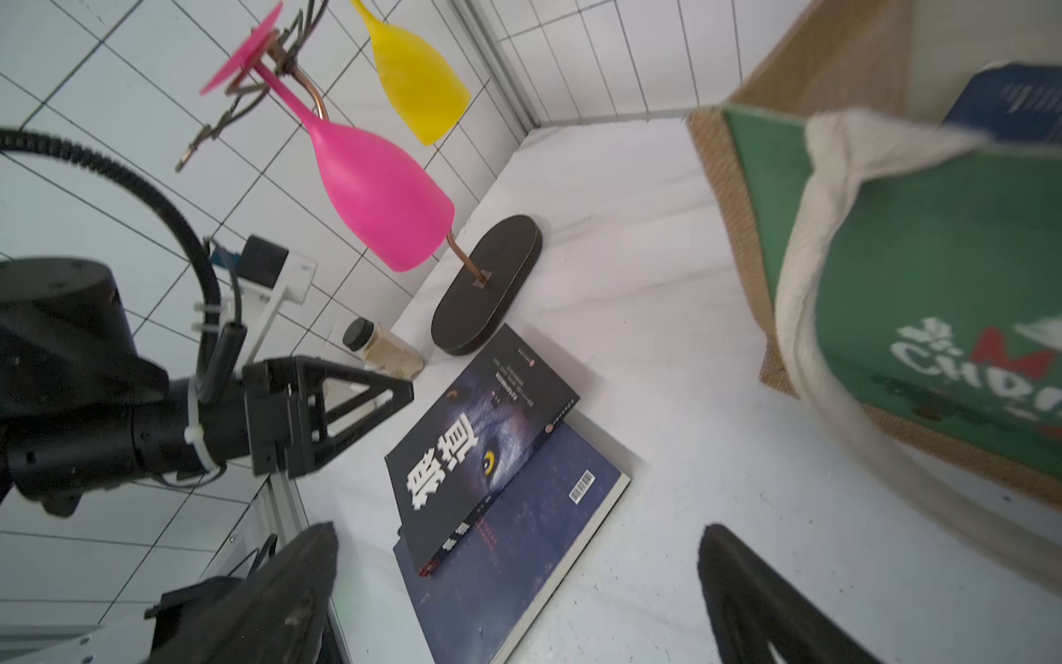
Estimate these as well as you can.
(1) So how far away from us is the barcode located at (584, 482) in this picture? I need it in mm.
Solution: 306mm.
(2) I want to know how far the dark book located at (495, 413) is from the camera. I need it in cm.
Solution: 37.3cm.
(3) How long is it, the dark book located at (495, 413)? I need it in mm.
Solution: 206mm.
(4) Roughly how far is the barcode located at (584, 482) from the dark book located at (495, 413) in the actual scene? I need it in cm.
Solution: 10.9cm.
